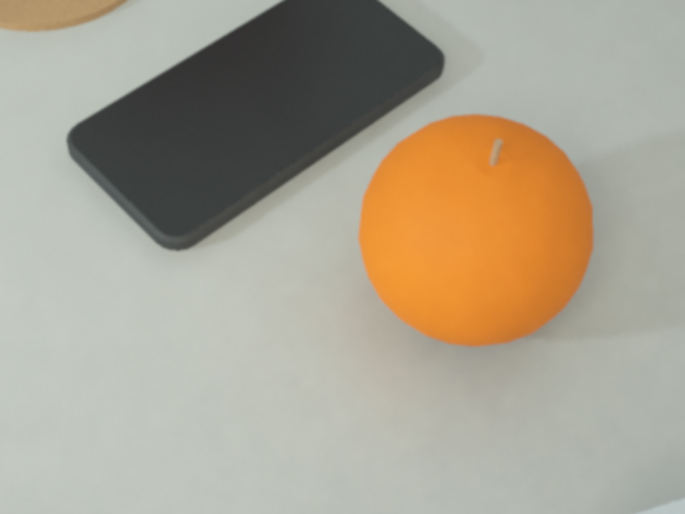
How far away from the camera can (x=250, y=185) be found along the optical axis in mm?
459

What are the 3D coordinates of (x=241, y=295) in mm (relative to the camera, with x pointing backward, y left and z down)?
(-440, 37, 14)

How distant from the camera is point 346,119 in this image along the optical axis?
1.576 feet

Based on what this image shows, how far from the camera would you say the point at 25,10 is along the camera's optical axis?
50.9 centimetres

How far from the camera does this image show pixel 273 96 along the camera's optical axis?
485 mm

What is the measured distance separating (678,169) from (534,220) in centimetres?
13.0

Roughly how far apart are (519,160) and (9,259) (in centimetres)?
18.8

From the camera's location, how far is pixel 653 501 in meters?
0.405

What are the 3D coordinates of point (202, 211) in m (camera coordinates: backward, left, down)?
(-0.450, 0.052, -0.017)

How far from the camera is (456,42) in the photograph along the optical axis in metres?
0.520

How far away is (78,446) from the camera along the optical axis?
40.2cm

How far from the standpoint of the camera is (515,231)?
1.248 feet
